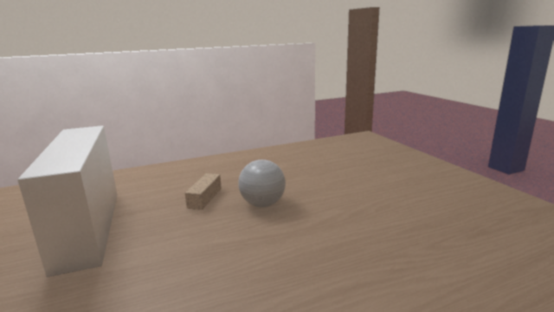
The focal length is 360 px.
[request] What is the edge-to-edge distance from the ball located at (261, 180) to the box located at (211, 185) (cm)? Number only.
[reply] 5
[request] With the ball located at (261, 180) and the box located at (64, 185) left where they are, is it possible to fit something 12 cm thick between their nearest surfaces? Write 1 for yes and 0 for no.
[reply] 1
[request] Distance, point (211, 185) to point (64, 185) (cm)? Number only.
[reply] 21
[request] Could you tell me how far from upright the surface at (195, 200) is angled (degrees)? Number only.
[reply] 0
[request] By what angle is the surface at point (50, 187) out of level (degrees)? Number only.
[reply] 90
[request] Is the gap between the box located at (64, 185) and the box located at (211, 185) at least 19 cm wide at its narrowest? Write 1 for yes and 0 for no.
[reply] 0
